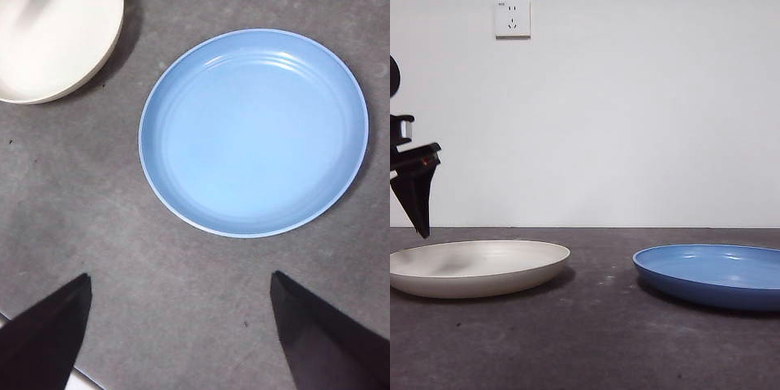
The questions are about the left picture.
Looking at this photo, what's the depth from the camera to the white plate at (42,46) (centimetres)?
Around 43.4 cm

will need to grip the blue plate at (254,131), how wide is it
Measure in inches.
Around 7.9 in

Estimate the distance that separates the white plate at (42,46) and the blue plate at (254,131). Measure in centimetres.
Around 27.1 cm

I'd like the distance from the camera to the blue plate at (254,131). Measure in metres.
Around 0.349 m

